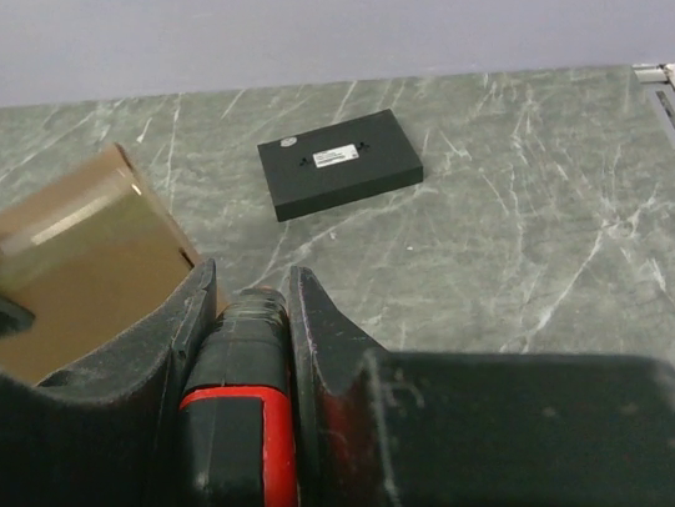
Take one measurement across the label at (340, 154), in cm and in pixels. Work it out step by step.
True size ≈ 4.6 cm
Endpoints: (315, 161), (356, 150)
Size in the image = √((356 − 315)² + (161 − 150)²) = 42 px
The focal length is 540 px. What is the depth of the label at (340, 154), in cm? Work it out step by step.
Depth = focal length × true size ÷ size in the image = 540 × 4.6 ÷ 42 = 59.1 cm
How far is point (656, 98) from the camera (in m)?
0.61
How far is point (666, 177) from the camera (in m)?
0.52
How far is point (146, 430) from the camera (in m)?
0.06
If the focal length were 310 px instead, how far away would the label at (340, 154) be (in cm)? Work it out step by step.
Depth = focal length × true size ÷ size in the image = 310 × 4.6 ÷ 42 = 34.0 cm
